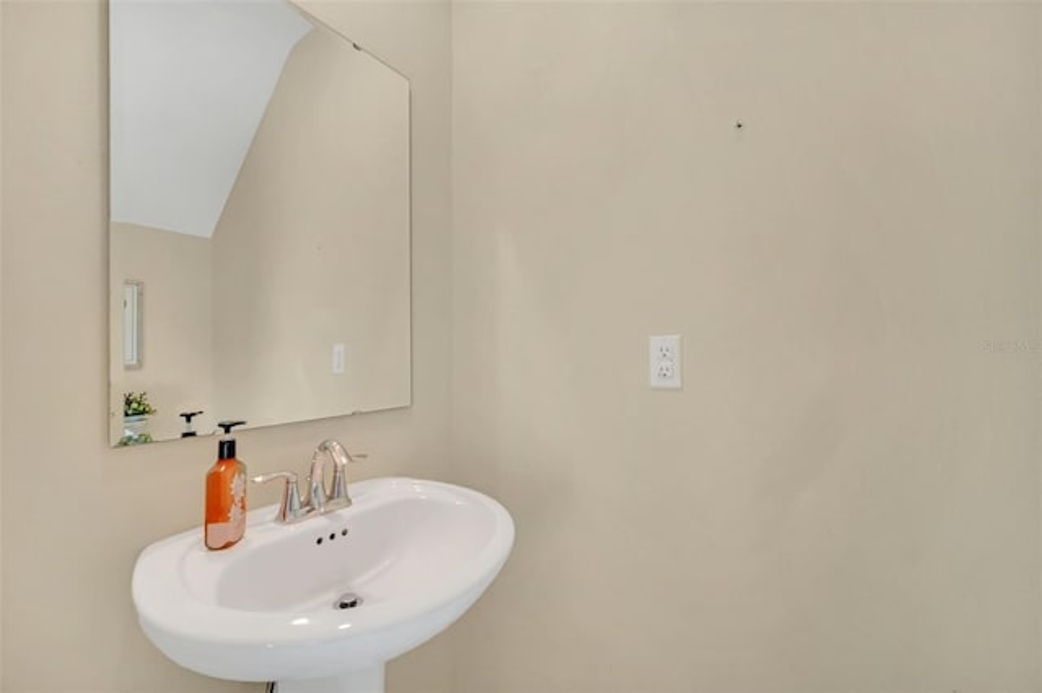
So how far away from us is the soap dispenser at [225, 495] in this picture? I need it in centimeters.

81.1

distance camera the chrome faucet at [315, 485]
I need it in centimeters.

94.8

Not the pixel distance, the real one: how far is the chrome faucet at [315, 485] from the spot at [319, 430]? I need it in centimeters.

13.4

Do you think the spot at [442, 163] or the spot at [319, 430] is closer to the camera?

spot at [319, 430]

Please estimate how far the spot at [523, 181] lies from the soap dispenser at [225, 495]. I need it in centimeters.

81.8

